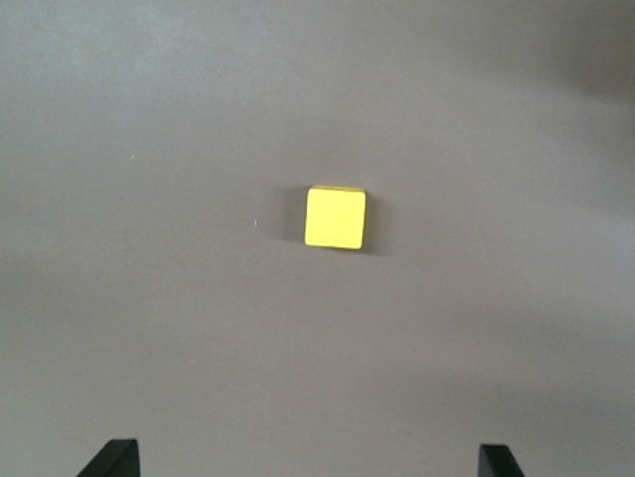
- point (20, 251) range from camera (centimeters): 58
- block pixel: (336, 218)
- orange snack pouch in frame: nope
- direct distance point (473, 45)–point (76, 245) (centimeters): 42
